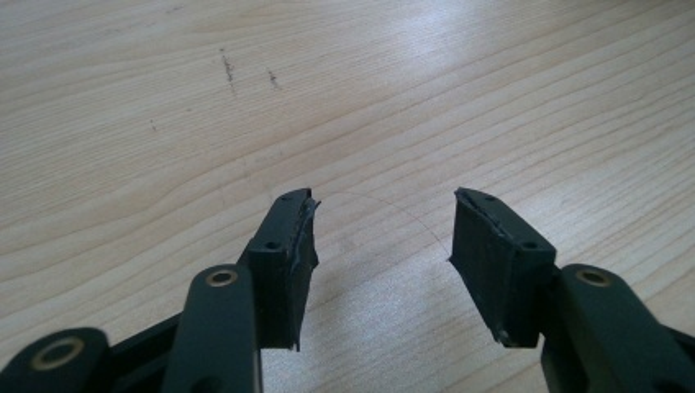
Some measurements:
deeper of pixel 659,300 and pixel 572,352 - Pixel 659,300
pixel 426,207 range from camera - 141 mm
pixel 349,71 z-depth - 183 mm
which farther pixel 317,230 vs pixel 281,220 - Pixel 317,230
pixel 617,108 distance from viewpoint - 158 mm
